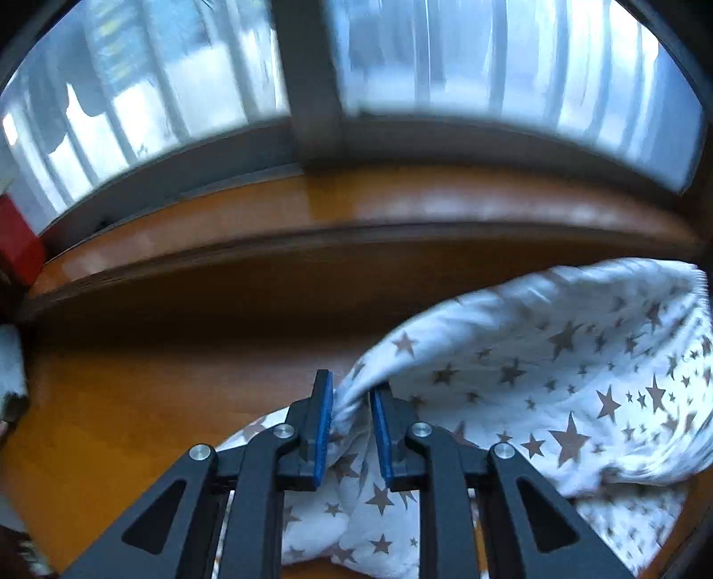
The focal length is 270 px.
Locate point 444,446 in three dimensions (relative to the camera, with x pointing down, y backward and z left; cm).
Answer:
(3.8, -6.5, -2.5)

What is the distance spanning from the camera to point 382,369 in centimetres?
10.2

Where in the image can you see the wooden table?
(133, 401)

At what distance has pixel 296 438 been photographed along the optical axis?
0.233 ft

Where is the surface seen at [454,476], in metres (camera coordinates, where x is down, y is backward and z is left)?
(0.041, -0.053, -0.025)

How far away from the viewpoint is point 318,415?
0.082 m

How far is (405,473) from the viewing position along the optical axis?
2.45 inches

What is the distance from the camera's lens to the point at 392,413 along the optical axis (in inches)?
3.35

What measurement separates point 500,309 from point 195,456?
0.132 metres

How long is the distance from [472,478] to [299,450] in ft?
0.162

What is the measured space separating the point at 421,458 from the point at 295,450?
36 mm

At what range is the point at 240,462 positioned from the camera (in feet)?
0.204

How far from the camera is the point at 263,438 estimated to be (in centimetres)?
6.8

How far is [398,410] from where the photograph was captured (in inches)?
3.40
